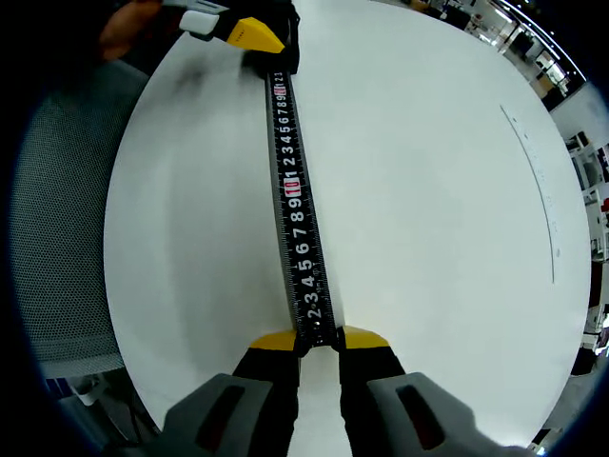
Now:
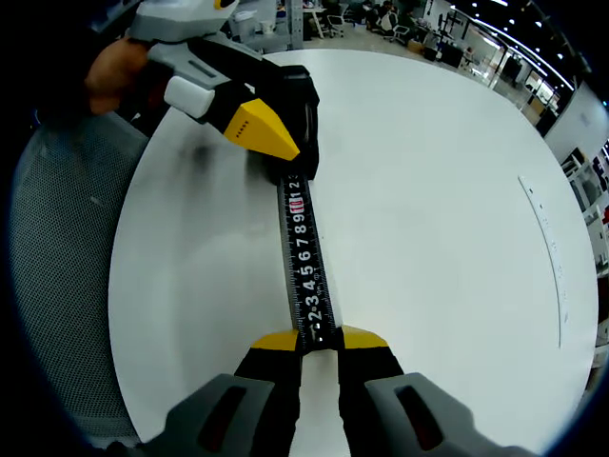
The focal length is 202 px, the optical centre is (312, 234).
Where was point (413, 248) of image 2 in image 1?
[382, 125]
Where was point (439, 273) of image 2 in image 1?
[409, 148]
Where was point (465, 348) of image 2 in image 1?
[448, 227]
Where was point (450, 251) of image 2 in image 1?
[420, 135]
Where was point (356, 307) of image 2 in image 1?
[329, 164]
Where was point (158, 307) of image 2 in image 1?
[151, 193]
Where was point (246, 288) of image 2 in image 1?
[232, 154]
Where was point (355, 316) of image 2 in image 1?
[328, 171]
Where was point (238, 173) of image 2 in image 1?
[229, 82]
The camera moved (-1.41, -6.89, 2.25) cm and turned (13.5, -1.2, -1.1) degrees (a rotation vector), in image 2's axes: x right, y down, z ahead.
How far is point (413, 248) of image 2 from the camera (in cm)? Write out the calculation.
Match in image 1: (382, 125)
Lens distortion: too large to triangulate
Depth by eye ≈ 15.0 cm
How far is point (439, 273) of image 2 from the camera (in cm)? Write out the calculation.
Match in image 1: (409, 148)
Lens distortion: too large to triangulate
Depth by eye ≈ 14.1 cm
